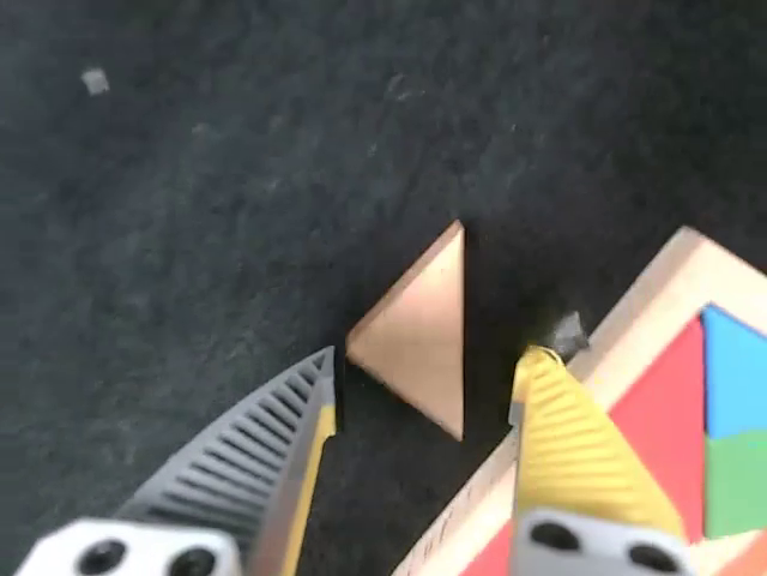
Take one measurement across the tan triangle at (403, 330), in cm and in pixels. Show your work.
Actual span ~ 2.4 cm
Endpoints: (352, 330), (463, 330)
Apparent span = 463 - 352 = 111 px
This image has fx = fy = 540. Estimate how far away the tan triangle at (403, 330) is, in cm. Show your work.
Depth = focal length * actual span / apparent span = 540 * 2.4 / 111 = 11.7 cm
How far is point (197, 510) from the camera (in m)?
0.081
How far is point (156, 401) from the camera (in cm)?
12.7
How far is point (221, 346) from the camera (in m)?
0.122
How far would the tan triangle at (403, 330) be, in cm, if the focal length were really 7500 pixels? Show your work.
Depth = focal length * actual span / apparent span = 7500 * 2.4 / 111 = 162.2 cm
